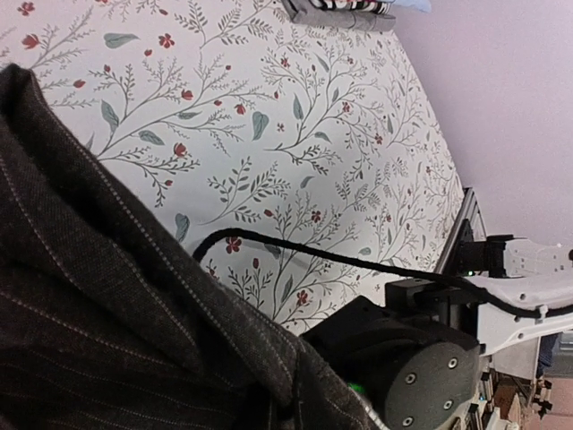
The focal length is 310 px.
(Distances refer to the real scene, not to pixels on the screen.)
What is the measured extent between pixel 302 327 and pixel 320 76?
301 millimetres

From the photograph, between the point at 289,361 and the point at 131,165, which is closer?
the point at 289,361

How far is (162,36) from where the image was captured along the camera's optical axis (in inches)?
9.43

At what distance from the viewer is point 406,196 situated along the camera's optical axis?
0.454 m

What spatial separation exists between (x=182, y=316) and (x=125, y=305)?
18 mm

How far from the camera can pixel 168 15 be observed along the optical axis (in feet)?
0.801

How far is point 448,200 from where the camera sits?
570mm

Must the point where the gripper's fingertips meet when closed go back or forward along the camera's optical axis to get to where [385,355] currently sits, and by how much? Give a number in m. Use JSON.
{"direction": "forward", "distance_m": 0.046}

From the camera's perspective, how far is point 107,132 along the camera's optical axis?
0.207 metres

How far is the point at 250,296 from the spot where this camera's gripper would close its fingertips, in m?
0.180

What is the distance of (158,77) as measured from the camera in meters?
0.236

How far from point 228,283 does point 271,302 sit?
0.163 ft

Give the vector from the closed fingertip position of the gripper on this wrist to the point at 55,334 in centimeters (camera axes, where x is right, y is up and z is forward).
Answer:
(-9.3, 0.1, 0.0)

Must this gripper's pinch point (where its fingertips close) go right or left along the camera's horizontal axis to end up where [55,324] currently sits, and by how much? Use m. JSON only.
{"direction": "left", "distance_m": 0.092}

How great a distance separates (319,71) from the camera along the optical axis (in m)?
0.364

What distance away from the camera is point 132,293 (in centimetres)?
8.2

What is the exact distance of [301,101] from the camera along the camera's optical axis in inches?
13.28

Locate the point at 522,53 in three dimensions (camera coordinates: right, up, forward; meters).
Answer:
(0.479, 0.316, 0.425)

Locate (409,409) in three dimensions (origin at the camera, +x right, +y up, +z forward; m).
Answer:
(0.063, -0.099, 0.122)

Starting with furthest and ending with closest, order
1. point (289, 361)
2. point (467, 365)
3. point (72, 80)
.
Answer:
point (72, 80) > point (467, 365) > point (289, 361)

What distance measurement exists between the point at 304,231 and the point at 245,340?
0.240 metres

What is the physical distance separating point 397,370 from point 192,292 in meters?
0.104

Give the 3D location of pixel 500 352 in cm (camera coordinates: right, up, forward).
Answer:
(63.7, -41.6, 67.6)

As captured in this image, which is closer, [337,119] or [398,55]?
[337,119]

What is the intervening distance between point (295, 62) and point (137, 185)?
0.785 feet

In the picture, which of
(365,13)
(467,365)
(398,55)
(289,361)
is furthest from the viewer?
(398,55)

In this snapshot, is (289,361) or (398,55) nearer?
(289,361)
